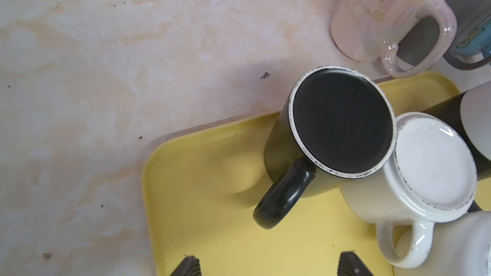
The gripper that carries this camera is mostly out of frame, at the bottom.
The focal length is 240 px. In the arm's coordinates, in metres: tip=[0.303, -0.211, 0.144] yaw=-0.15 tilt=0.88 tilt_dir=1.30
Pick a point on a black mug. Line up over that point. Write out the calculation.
Black mug: at (332, 136)
Where the gripper would land: (243, 257)
Error right in the image ~ 0.051 m
Error up in the image ~ 0.072 m
Image right, in the arm's axes = (cos(yaw), sin(yaw)) = (cos(-0.15), sin(-0.15)) = (0.989, -0.149)
Image up, in the arm's axes = (-sin(yaw), cos(yaw)) = (0.149, 0.989)
Move = error right * image right + error up * image up = 0.051 * (0.989, -0.149) + 0.072 * (0.149, 0.989) = (0.061, 0.064) m
Goal = tip + move = (0.303, -0.211) + (0.061, 0.064) = (0.364, -0.147) m
Length of the move = sqrt(0.061**2 + 0.064**2) = 0.088 m
Lined up already (within 0.02 m)? 0.088 >= 0.02, so no
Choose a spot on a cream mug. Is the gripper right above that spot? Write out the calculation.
Cream mug: at (385, 12)
Where the gripper would land: (243, 257)
Error right in the image ~ 0.130 m
Error up in the image ~ 0.211 m
Image right, in the arm's axes = (cos(yaw), sin(yaw)) = (cos(-0.15), sin(-0.15)) = (0.989, -0.149)
Image up, in the arm's axes = (-sin(yaw), cos(yaw)) = (0.149, 0.989)
Move = error right * image right + error up * image up = 0.130 * (0.989, -0.149) + 0.211 * (0.149, 0.989) = (0.160, 0.189) m
Goal = tip + move = (0.303, -0.211) + (0.160, 0.189) = (0.463, -0.022) m
Length of the move = sqrt(0.160**2 + 0.189**2) = 0.248 m
Lined up (within 0.02 m)? 0.248 >= 0.02, so no
